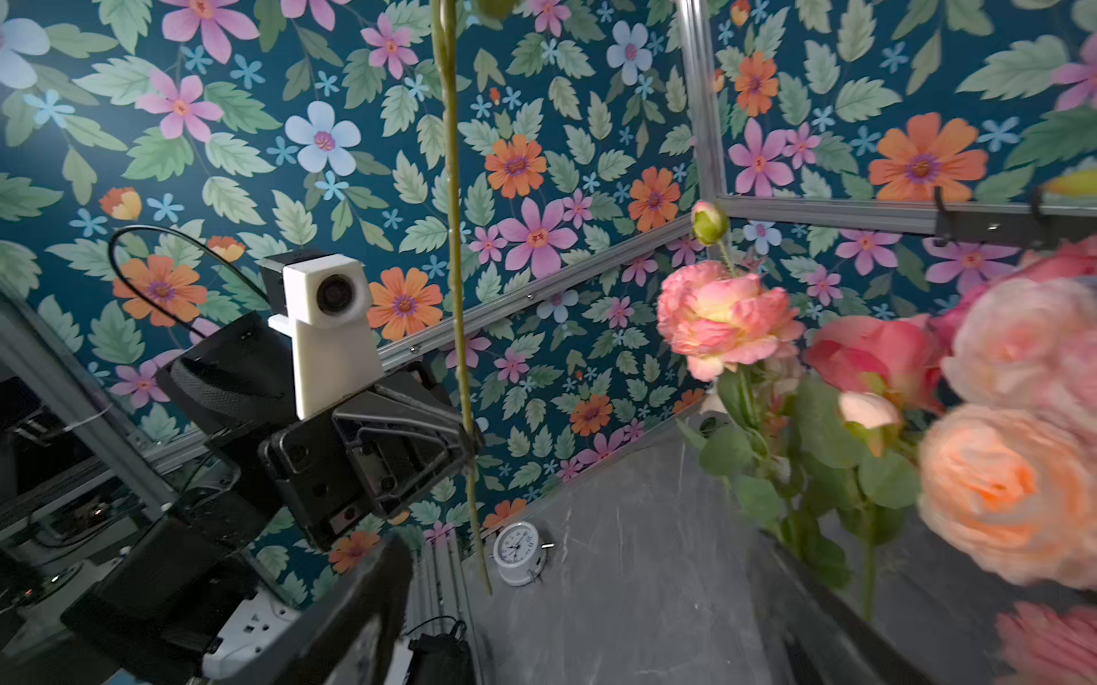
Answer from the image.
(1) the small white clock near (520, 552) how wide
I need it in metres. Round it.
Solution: I'd say 0.08m.
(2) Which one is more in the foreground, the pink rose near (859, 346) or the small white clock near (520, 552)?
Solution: The pink rose is closer to the camera.
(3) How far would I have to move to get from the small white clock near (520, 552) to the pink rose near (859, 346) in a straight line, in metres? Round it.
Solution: They're about 0.59m apart.
